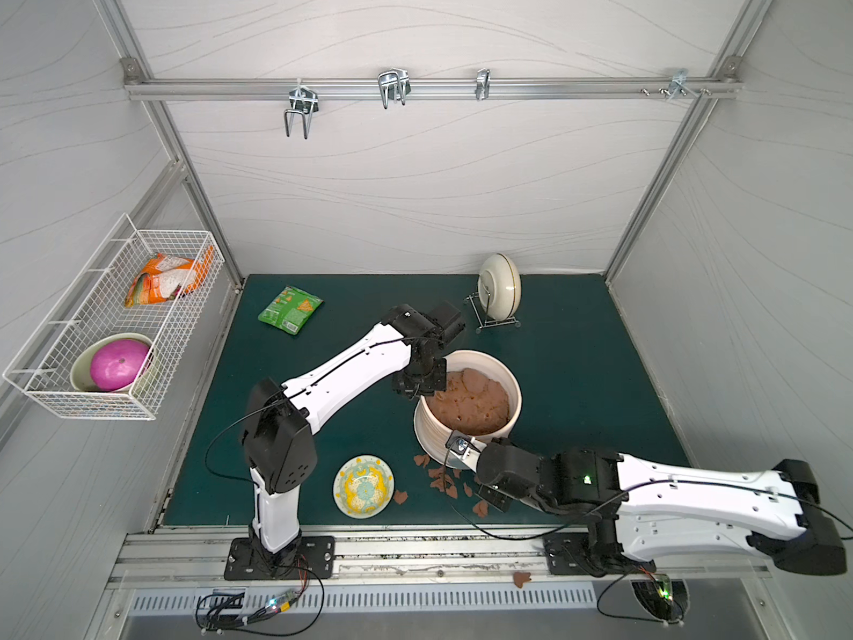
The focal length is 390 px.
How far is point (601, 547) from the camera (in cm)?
65.1
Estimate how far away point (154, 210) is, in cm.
81.3
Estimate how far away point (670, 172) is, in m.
0.97
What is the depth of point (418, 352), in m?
0.59
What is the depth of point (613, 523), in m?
0.66
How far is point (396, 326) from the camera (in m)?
0.58
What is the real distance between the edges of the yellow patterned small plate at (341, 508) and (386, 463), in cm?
12.4
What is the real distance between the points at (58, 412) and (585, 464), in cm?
75.9
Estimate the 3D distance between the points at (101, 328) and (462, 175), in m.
0.83
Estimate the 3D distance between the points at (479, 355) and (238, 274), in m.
0.82
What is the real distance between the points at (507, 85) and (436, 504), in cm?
86.9
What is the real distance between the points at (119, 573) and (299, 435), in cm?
61.7
